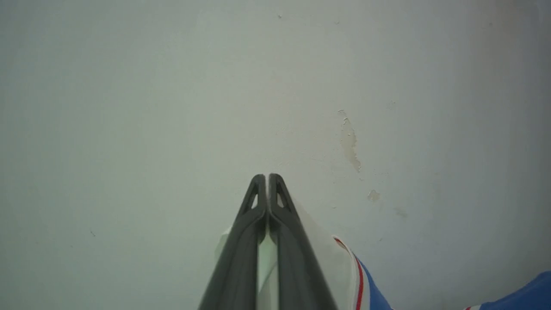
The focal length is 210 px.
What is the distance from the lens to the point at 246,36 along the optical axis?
299 mm

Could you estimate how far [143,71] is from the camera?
0.947 feet

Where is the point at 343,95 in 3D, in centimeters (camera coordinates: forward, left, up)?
(30.1, -9.9, 7.7)

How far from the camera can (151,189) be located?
284 millimetres

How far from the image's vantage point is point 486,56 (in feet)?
1.062

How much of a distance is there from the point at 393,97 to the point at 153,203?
0.366 meters

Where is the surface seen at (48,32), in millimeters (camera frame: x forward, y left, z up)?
(282, 321, 168)

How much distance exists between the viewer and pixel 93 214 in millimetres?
280

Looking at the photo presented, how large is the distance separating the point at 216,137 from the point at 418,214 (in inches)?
11.88

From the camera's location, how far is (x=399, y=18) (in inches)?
12.47

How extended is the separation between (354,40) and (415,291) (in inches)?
14.26

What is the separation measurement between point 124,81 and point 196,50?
0.354 feet

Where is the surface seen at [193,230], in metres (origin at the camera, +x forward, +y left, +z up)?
(0.281, 0.106, -0.107)

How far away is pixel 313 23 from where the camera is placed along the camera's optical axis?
1.004 feet

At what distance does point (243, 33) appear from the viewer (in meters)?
0.299

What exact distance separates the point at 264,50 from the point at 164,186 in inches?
9.17

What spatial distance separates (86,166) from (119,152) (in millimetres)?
49

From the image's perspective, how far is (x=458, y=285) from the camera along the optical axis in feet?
0.927
